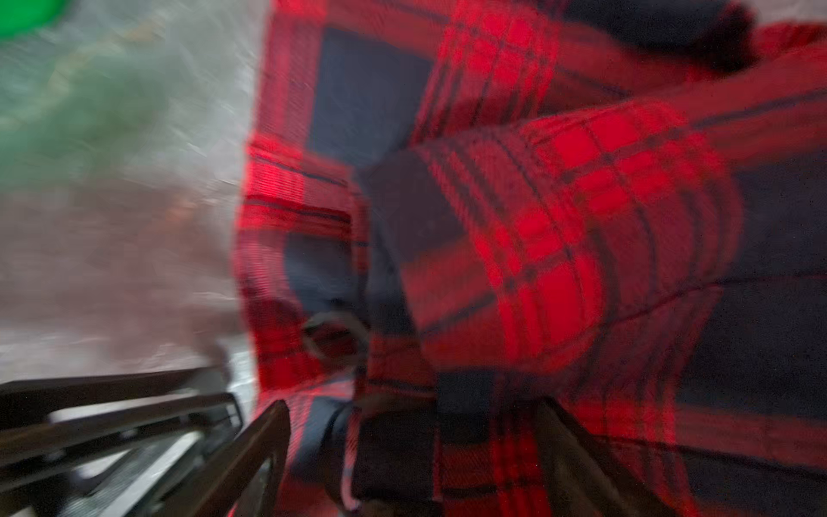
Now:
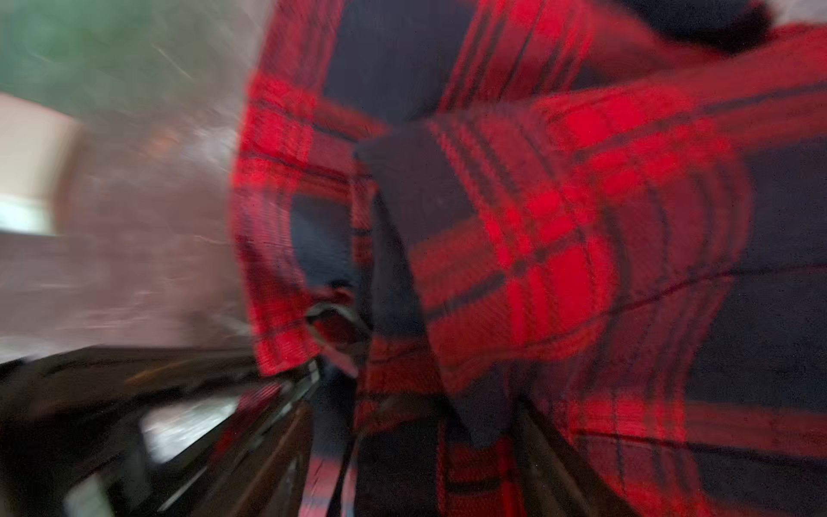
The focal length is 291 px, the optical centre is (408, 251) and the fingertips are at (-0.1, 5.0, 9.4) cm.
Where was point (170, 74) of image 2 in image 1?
[184, 150]
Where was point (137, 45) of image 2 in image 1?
[157, 127]
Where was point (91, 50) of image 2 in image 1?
[120, 134]
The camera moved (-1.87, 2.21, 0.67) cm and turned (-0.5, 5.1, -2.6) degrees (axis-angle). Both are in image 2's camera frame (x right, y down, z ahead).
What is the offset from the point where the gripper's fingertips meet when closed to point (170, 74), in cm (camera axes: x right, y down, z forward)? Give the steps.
Same point in image 1: (184, 150)
Lens distortion: small, but non-square pixels can throw off triangulation
Depth: about 14.4 cm
Right of the camera: about -11.8 cm
Down from the camera: about -8.2 cm
From the fingertips = (right, down, depth) - fingertips = (-11.8, -8.2, 14.4) - (-0.1, 5.0, 9.4) = (-11.7, -13.2, 5.0) cm
Between the fingers? no
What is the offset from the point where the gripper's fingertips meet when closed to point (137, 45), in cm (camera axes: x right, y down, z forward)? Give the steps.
Same point in image 1: (157, 127)
Lens distortion: small
With the camera's turn undone = (157, 127) rotated by (0.5, -5.1, 2.6) degrees = (113, 100)
Shift in y = 100 - 45 = 55 px
Pixels from centre = 100 - 251 = -151 px
Depth = (focal length * move down - pixels from centre * move ahead) / shift = (291 * 2.21 - (-151) * 0.67) / 55 = (643.11 - (-101.17)) / 55 = 744.28 / 55 = 13.5 cm
Right of the camera: about -12.6 cm
Down from the camera: about -8.9 cm
From the fingertips = (right, down, depth) - fingertips = (-12.6, -8.9, 13.5) - (-0.1, 5.0, 9.4) = (-12.5, -13.9, 4.1) cm
Between the fingers? no
